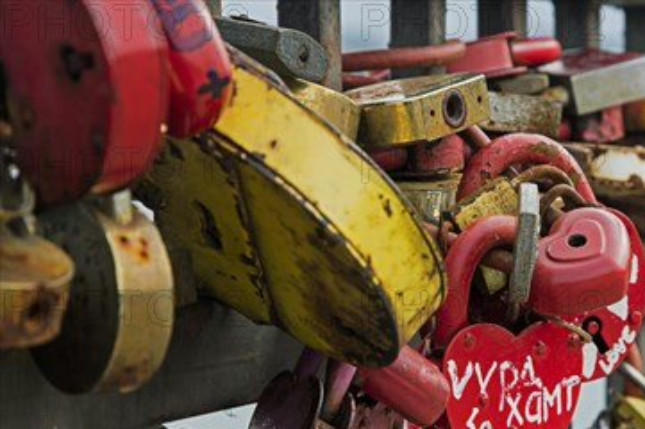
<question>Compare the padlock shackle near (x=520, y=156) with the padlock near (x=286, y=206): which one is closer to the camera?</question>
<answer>The padlock.</answer>
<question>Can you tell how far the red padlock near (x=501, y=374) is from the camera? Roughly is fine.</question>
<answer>100 centimeters.</answer>
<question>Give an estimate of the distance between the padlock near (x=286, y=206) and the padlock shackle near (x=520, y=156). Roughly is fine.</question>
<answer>17 centimeters.</answer>
